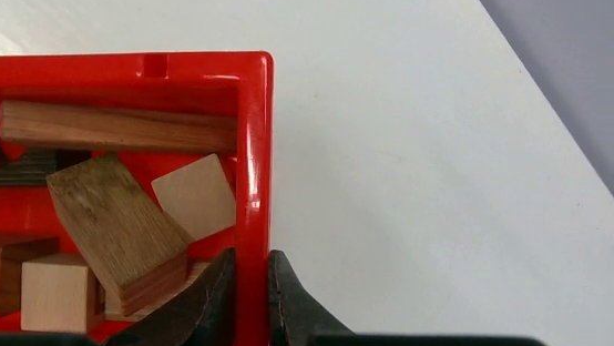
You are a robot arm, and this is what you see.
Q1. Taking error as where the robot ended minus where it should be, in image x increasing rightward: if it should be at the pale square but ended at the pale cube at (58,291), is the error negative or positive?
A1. negative

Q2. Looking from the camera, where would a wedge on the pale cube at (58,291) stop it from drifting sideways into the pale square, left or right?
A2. right

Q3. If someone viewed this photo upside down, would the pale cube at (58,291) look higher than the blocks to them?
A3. yes

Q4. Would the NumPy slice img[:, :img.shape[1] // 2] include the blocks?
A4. yes

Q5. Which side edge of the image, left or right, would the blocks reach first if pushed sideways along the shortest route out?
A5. left

